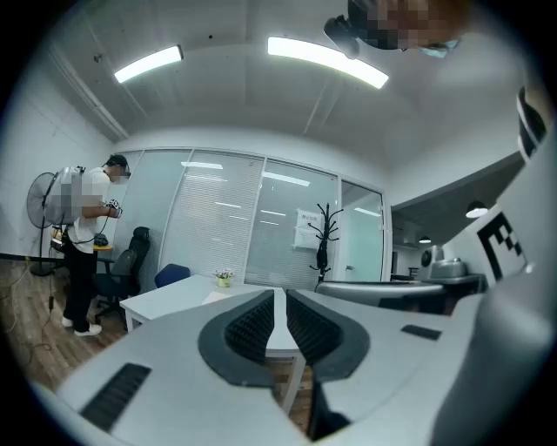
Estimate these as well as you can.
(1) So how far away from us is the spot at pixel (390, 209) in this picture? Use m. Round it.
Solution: around 1.8 m
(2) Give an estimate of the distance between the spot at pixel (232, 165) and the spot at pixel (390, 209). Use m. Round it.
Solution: around 2.5 m
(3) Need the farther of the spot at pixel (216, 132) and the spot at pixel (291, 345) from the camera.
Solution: the spot at pixel (216, 132)
